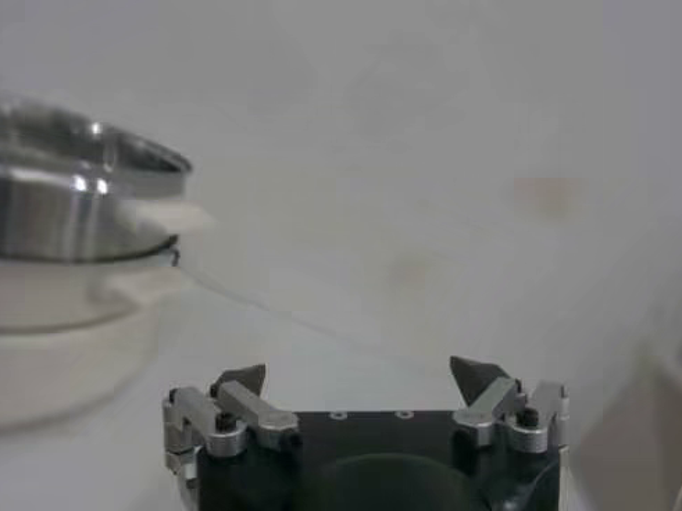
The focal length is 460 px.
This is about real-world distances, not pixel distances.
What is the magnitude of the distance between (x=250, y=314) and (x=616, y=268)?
21.35 inches

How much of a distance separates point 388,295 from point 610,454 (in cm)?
42.8

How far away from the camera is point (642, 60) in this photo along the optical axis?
61.3cm

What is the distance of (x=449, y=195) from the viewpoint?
66.7 cm

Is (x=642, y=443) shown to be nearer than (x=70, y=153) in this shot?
No

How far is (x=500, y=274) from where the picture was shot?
0.676 metres

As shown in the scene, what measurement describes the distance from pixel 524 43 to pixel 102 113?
0.643 m

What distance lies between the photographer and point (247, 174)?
70.5cm

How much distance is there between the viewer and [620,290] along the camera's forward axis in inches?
25.99

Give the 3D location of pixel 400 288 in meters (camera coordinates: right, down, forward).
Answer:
(0.090, 0.050, 0.696)

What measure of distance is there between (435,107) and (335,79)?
15.1 centimetres

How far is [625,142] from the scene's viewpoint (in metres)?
0.629

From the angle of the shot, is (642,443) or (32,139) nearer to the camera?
(32,139)

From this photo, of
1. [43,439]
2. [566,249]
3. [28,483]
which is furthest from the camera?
[566,249]

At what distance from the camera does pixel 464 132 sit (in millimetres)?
652

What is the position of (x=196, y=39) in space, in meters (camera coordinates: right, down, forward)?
(-0.219, -0.327, 0.695)

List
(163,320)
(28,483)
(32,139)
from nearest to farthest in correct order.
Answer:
(28,483)
(32,139)
(163,320)

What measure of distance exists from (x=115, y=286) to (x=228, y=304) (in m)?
0.333

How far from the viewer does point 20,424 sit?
0.354m

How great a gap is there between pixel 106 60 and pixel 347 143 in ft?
1.330

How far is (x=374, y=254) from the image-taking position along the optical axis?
69.3 centimetres

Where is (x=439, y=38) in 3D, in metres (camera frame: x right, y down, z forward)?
(0.138, -0.303, 0.643)

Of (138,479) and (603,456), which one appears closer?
(138,479)
